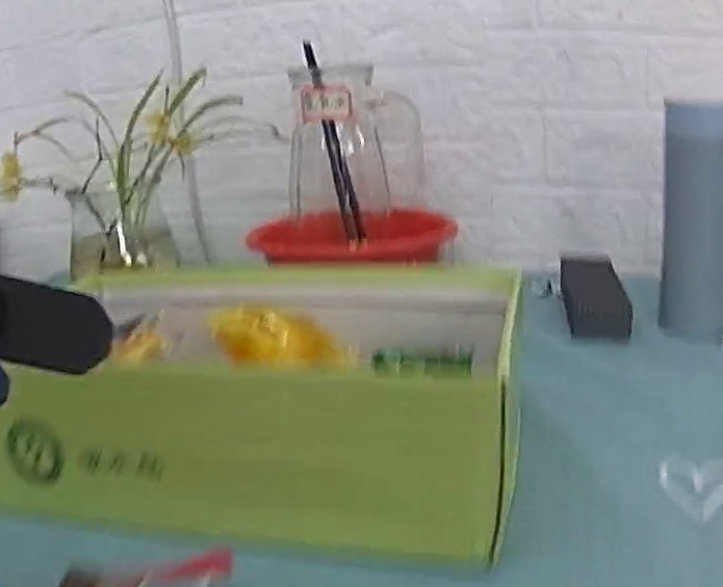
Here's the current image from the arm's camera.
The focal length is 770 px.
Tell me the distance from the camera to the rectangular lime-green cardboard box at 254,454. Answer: 12.9 in.
